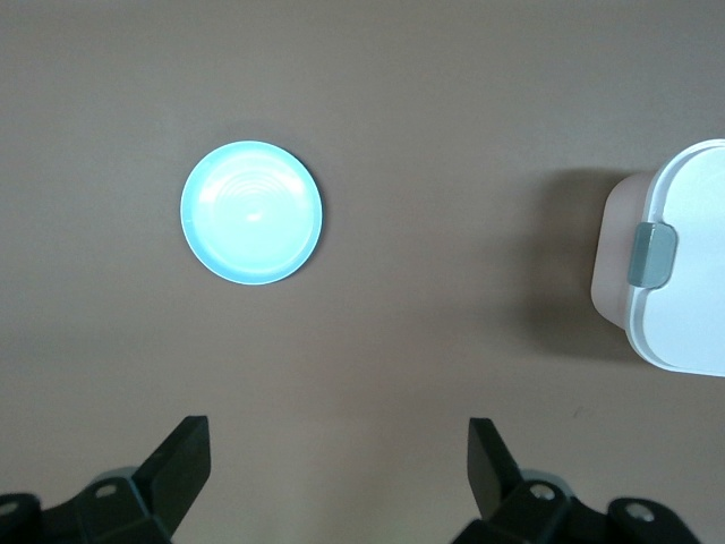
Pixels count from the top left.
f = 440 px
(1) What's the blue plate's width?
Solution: 186 mm
